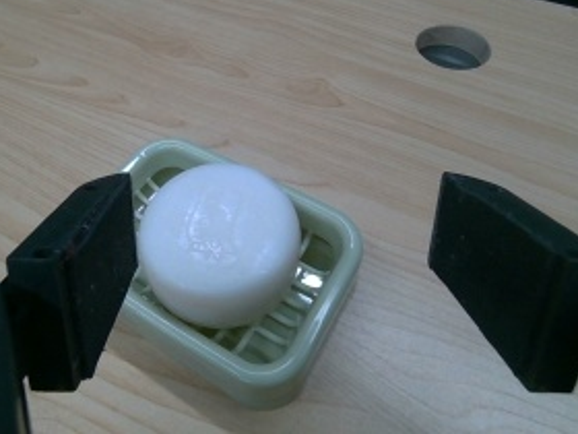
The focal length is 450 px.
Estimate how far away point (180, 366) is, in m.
0.195
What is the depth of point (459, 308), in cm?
20.4
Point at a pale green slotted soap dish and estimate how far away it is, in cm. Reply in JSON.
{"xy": [252, 358], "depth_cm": 17.7}
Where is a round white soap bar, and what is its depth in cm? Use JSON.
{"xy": [219, 232], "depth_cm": 17.4}
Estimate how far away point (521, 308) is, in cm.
7.5
